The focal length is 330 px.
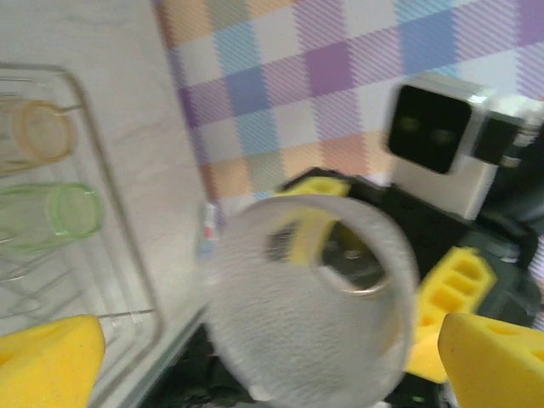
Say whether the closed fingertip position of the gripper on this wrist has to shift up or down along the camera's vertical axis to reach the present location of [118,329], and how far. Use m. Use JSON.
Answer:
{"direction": "down", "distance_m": 0.140}

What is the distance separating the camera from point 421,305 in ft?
0.421

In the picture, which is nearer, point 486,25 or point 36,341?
point 36,341

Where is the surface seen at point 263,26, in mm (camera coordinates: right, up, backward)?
(-6, 354, -658)

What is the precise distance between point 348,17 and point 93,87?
1.500 feet

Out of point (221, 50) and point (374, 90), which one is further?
point (221, 50)

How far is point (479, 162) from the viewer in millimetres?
161

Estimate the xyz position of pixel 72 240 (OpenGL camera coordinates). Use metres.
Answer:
(-0.243, -0.045, -0.414)

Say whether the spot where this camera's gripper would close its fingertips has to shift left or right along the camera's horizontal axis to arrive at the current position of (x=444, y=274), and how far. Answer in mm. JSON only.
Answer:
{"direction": "right", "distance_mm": 74}

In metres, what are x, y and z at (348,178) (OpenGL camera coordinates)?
(0.051, 0.017, -0.212)

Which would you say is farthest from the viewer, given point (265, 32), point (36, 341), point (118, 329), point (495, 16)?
point (265, 32)

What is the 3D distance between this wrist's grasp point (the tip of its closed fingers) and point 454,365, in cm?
4.9

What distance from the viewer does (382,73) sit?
0.623m

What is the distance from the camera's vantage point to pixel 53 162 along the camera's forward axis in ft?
1.337

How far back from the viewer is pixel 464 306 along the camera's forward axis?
129 mm

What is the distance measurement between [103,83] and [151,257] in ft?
0.912

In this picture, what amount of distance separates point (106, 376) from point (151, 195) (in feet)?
0.906

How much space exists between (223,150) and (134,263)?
352 millimetres

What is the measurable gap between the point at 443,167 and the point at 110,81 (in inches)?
19.93

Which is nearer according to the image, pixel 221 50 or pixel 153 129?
pixel 153 129

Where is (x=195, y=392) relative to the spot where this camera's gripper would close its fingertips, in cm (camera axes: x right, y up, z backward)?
(-11.3, -25.9, -42.8)

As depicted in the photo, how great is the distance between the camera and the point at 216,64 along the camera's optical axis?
0.710 metres

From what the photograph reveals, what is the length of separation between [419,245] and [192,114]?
67.3 centimetres

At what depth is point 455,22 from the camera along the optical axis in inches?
22.10

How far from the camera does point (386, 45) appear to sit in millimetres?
606

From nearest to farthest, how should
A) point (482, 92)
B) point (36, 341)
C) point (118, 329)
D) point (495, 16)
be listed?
point (36, 341), point (482, 92), point (118, 329), point (495, 16)

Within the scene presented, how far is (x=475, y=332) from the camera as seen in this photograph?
0.255ft
